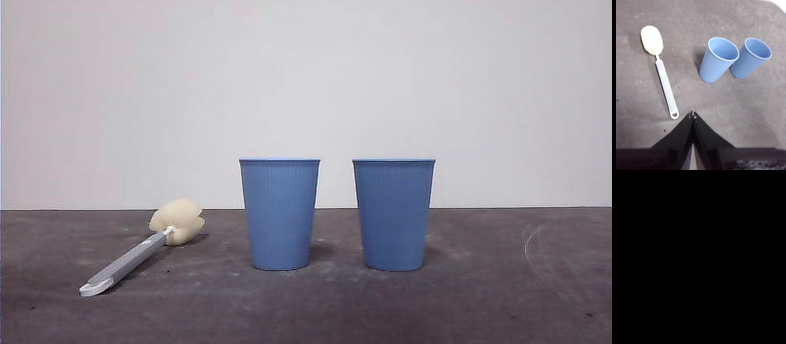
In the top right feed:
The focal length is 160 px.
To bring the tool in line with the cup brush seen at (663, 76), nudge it left.
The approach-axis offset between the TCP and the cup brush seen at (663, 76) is 260 mm.
